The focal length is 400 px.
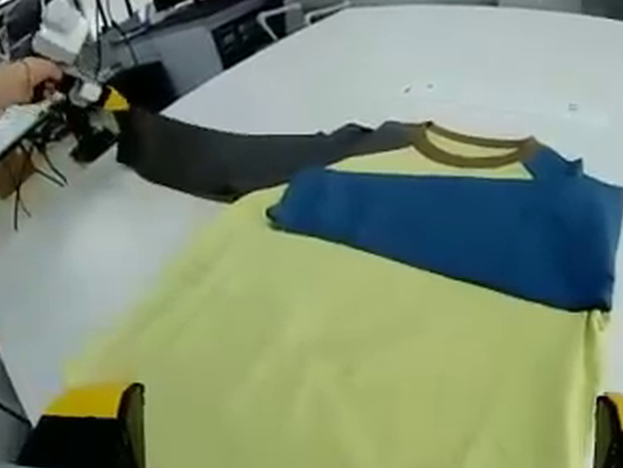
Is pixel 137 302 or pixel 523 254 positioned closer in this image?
pixel 523 254

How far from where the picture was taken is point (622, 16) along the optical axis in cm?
139.8

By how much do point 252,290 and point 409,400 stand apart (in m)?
0.151

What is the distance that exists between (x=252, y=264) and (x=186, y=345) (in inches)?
3.53

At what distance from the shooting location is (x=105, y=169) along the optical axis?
59.9 cm

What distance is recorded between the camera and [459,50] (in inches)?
24.21

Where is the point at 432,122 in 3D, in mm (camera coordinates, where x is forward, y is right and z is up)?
(439, 141, 131)

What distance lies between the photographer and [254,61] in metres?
0.831

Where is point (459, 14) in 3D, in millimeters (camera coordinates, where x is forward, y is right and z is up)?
(816, 347, 535)

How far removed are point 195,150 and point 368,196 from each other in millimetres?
269

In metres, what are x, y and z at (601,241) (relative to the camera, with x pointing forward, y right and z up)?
(0.238, 0.212, -0.008)

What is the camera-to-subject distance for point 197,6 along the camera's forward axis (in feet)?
7.989

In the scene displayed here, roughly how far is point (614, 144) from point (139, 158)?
611 mm

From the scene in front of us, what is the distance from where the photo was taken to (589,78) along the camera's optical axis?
1.468ft

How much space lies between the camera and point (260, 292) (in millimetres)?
309

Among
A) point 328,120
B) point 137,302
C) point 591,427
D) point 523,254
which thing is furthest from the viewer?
point 328,120

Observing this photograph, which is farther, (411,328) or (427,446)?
(411,328)

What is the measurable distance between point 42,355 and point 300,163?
34.1cm

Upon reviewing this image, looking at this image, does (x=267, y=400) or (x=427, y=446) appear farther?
(x=267, y=400)

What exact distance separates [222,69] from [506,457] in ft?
7.558

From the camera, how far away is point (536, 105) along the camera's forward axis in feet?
1.378

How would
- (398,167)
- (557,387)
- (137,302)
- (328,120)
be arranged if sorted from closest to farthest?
(557,387) → (137,302) → (398,167) → (328,120)

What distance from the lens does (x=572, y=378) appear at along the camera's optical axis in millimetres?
186
